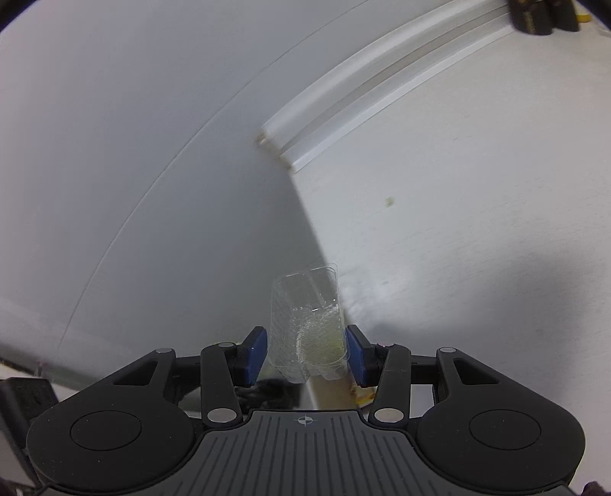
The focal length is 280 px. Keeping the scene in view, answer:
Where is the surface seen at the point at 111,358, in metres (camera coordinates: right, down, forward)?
(-0.524, 0.245, 0.609)

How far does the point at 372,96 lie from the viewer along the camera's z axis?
282 millimetres

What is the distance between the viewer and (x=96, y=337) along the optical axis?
0.521 meters

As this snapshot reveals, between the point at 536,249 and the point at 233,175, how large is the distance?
1.081 ft

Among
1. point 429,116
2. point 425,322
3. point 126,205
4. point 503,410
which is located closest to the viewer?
point 503,410

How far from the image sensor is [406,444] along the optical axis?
0.155ft

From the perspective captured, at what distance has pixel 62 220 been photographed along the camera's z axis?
0.979 ft

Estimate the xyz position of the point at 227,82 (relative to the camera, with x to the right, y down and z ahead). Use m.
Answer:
(-0.085, -0.194, 0.250)

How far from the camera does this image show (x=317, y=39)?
0.235 meters

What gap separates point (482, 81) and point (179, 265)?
48.3cm

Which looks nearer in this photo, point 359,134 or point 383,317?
point 383,317

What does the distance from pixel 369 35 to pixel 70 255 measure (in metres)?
0.523

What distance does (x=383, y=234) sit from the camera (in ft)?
0.683

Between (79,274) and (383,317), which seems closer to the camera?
(383,317)

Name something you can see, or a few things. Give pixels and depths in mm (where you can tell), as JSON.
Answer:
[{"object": "clear plastic container", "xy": [305, 324]}, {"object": "bench", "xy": [458, 229], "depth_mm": 174}]

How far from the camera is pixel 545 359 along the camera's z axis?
0.110 meters

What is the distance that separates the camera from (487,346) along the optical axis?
0.443 feet

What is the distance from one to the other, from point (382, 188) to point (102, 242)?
1.286 ft
